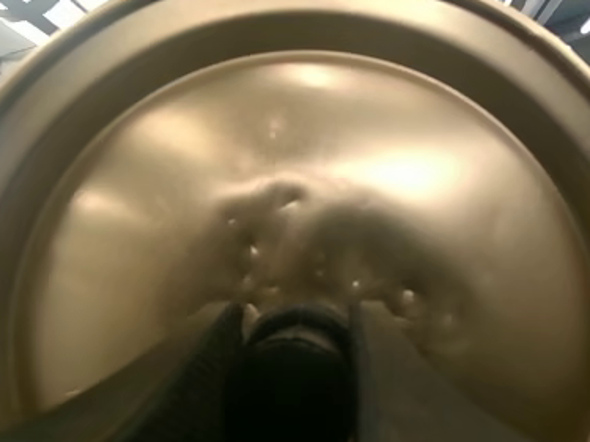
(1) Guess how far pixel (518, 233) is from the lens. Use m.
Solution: Looks like 0.138 m.
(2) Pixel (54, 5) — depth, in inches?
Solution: It's roughly 55.6 in from the lens.
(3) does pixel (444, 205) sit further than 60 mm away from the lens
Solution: yes
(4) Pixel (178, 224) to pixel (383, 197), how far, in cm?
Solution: About 4.8 cm.
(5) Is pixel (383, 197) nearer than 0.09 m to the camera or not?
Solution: no
